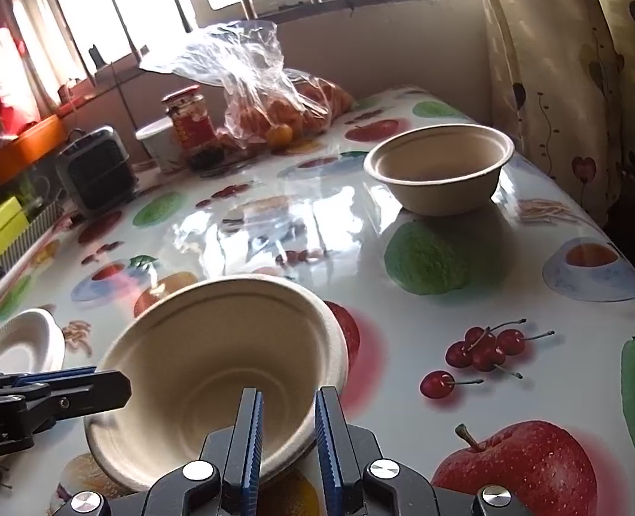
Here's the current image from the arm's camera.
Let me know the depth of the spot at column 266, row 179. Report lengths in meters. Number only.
0.458
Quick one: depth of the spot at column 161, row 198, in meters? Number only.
0.513
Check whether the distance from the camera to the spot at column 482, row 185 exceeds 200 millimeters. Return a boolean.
True
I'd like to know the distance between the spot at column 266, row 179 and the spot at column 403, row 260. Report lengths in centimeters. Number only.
24.9
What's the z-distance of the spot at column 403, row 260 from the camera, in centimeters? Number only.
27.0
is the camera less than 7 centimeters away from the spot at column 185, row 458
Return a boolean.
False
